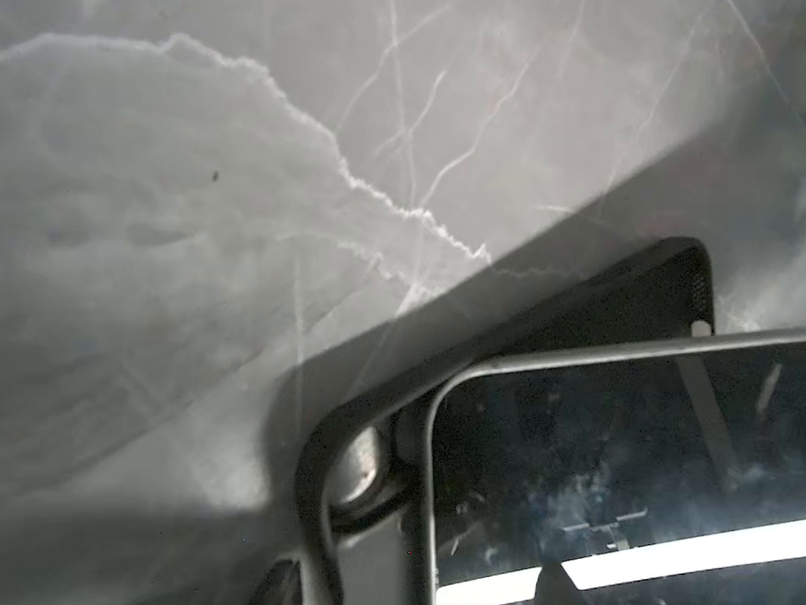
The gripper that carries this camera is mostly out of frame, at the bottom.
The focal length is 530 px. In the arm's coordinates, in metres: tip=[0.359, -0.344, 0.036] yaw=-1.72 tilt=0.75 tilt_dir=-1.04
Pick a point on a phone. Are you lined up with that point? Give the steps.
Phone: at (722, 475)
Going straight down, the gripper lands at: (366, 554)
Offset right in the picture ≈ 0.071 m
Offset up in the picture ≈ 0.010 m
Picture right, in the arm's axes = (cos(yaw), sin(yaw)) = (cos(-1.72), sin(-1.72)) = (-0.149, -0.989)
Picture up, in the arm's axes = (-sin(yaw), cos(yaw)) = (0.989, -0.149)
Move = offset right * picture right + offset up * picture up = 0.071 * (-0.149, -0.989) + 0.010 * (0.989, -0.149) = (-0.001, -0.072) m
Goal = tip + move = (0.359, -0.344) + (-0.001, -0.072) = (0.358, -0.416) m
Length of the move = sqrt((-0.001)^2 + (-0.072)^2) = 0.072 m
Lined up (within 0.02 m)? 0.072 >= 0.02, so no
